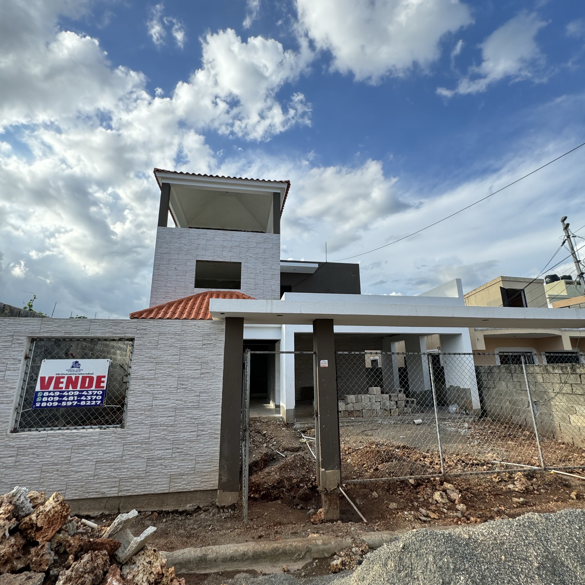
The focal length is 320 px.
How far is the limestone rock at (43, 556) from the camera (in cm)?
244.1
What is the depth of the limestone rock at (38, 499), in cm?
280.9
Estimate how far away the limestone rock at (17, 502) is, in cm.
265.8
